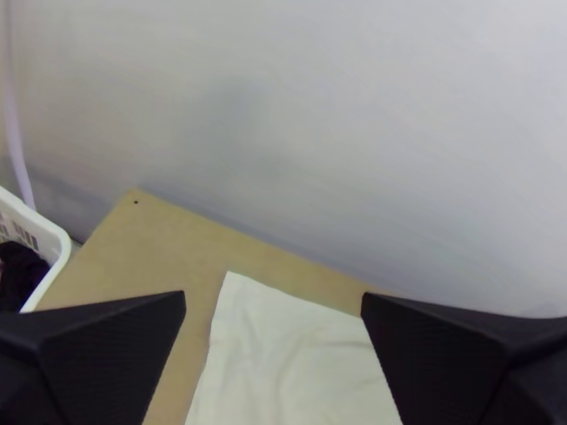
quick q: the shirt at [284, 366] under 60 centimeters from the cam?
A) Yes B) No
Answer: A) Yes
